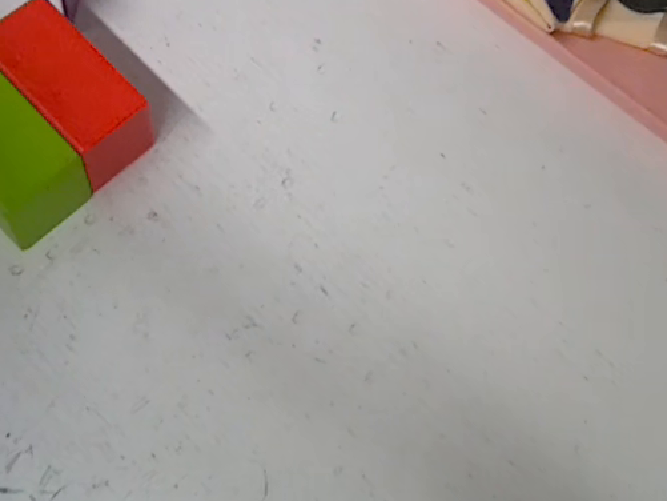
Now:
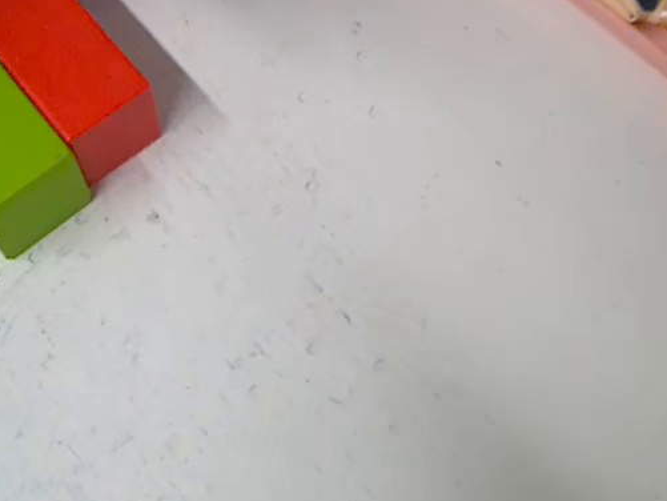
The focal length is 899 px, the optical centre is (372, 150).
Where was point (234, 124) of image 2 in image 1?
[216, 132]
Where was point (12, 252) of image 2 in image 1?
[28, 247]
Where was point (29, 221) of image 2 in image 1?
[48, 223]
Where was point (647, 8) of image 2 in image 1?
[562, 19]
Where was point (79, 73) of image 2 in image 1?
[86, 94]
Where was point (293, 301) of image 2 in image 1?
[278, 280]
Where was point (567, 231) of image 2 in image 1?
[504, 210]
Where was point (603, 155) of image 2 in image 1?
[530, 145]
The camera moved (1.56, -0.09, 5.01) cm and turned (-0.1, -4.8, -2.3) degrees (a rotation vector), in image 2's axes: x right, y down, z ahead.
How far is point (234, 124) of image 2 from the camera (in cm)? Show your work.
Same point in image 1: (216, 132)
Lens distortion: small
With the camera's turn undone = (216, 132) rotated by (0.1, 4.8, 2.3) degrees = (293, 126)
Parallax in x = 293 - 234 = 59 px
Pixels from centre = 293 - 372 = -79 px
Depth = (focal length * move right - pixels from centre * move ahead) / parallax = (899 * 1.56 - (-79) * 5.01) / 59 = (1402.44 - (-395.79)) / 59 = 1798.23 / 59 = 30.5 cm
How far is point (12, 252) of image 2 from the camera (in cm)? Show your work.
Same point in image 1: (28, 247)
Lens distortion: small, but non-square pixels can throw off triangulation
Depth by eye ~ 26.6 cm
